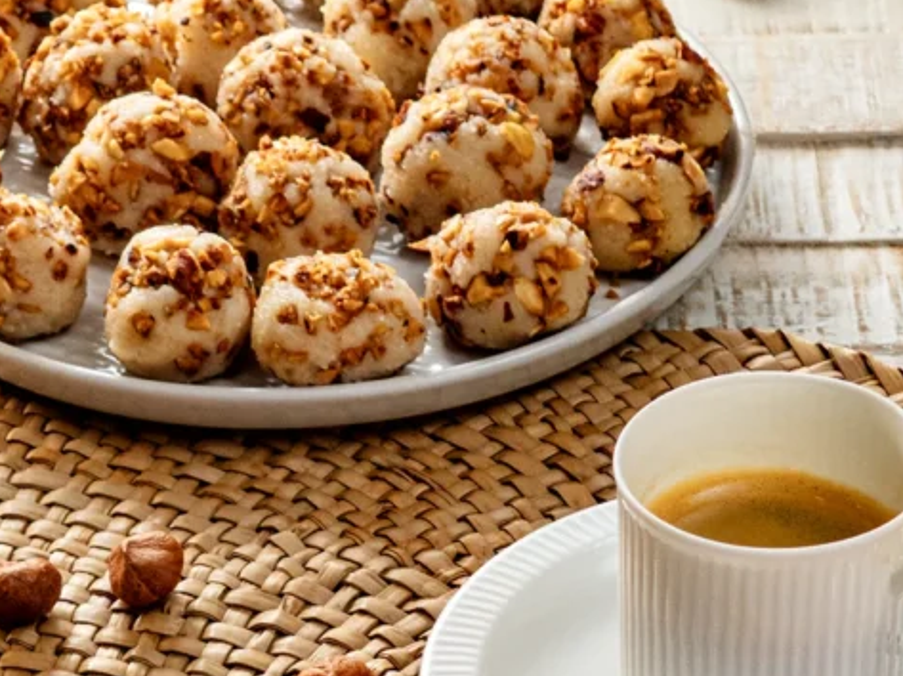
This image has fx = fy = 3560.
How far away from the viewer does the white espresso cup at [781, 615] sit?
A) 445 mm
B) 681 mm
B
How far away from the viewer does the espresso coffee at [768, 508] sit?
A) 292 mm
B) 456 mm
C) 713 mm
C
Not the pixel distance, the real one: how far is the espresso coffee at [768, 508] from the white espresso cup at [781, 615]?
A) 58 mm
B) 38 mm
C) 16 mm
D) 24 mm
B
